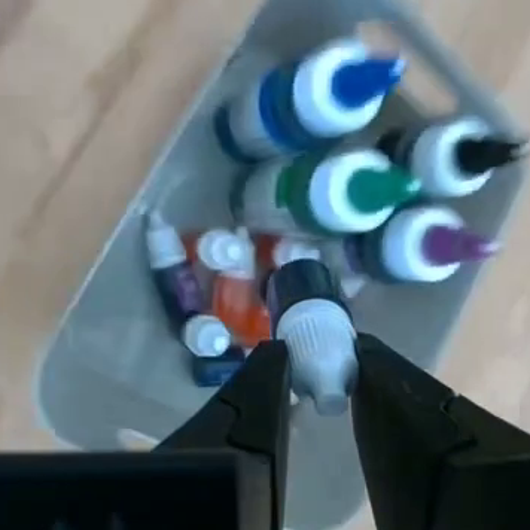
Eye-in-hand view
the white cap @ (204,335) depth estimate: 20.9 cm
the white cap @ (204,335) width: 2.1 cm
